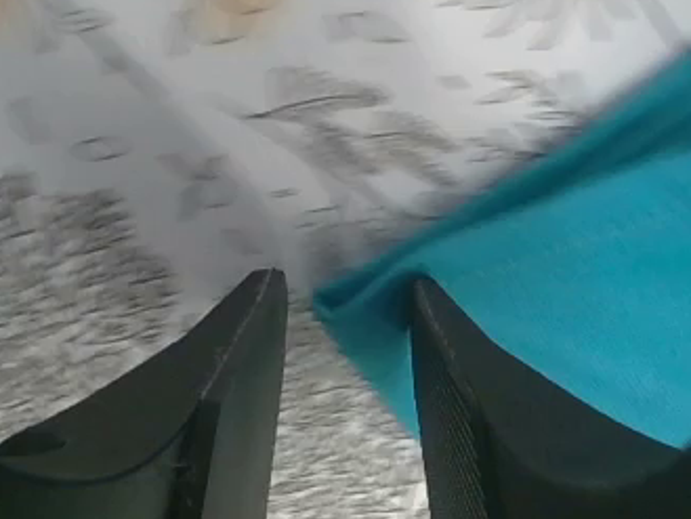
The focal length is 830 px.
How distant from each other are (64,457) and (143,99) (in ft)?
0.25

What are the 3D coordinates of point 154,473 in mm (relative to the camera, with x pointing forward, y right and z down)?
(65, -15, 16)

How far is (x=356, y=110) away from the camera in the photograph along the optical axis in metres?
0.14

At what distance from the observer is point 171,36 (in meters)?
0.13

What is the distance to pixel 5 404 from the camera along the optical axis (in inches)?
6.30

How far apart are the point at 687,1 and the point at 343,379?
93mm

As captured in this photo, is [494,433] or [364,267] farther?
[364,267]

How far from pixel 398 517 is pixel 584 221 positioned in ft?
0.26

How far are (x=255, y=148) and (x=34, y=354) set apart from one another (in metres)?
0.06

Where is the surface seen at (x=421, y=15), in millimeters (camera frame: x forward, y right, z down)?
(131, 12, -40)

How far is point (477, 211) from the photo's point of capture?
0.15 metres

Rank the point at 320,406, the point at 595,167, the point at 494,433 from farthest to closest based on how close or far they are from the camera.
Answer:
the point at 320,406 > the point at 595,167 > the point at 494,433

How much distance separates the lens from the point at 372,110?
0.14 m

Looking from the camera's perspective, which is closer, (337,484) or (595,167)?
(595,167)

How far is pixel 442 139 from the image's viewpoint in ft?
0.46

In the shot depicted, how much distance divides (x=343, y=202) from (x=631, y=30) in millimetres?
57

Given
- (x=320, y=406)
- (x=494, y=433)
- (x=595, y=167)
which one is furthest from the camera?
(x=320, y=406)

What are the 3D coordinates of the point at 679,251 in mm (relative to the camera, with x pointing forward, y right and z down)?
(151, 61, -2)

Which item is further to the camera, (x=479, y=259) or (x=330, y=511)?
(x=330, y=511)

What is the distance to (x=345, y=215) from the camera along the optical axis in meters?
0.15

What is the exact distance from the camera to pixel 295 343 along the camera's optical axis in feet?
0.52

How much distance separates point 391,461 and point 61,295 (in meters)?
0.07

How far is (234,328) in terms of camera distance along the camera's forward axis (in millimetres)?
113
